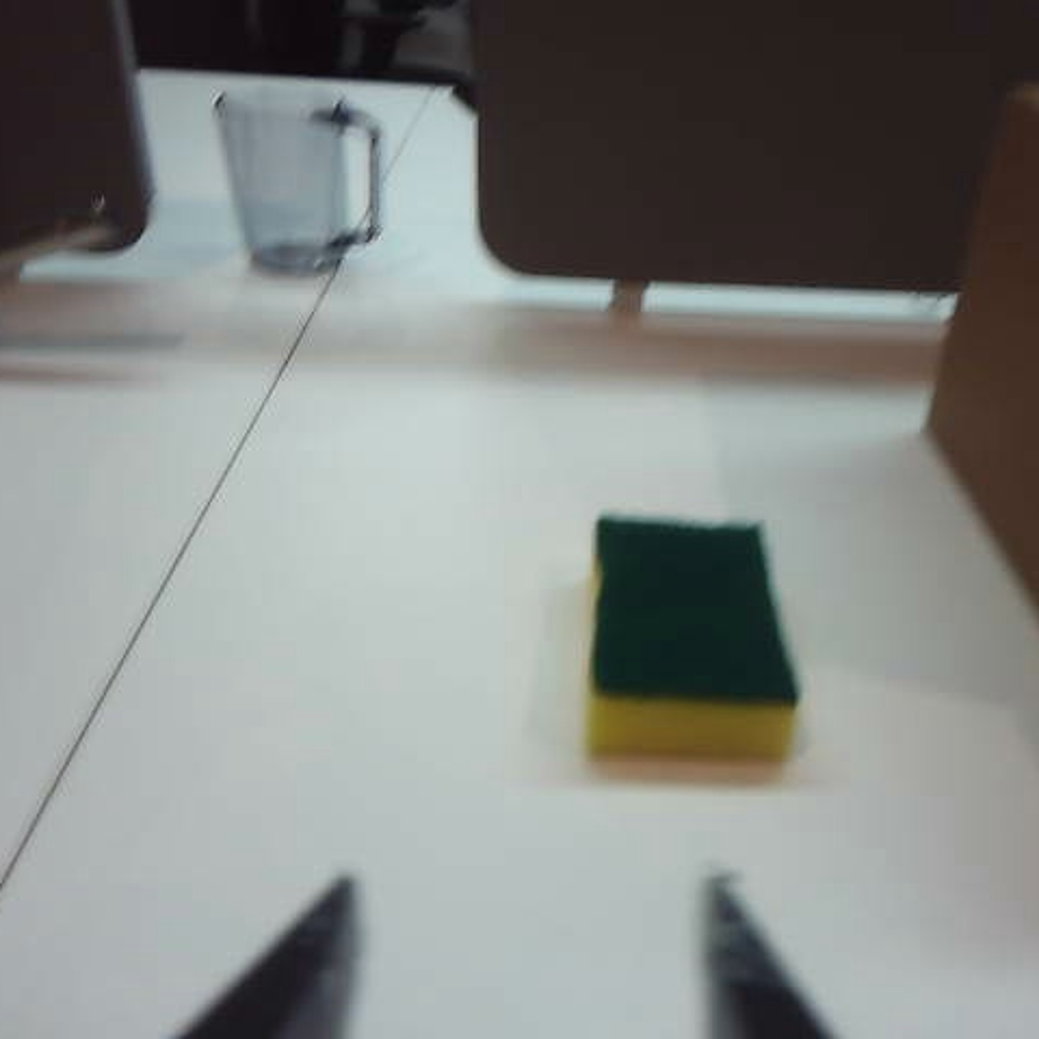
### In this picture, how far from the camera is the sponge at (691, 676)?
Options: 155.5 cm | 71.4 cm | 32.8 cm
32.8 cm

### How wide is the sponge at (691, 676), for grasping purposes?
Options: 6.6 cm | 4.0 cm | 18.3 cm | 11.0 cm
6.6 cm

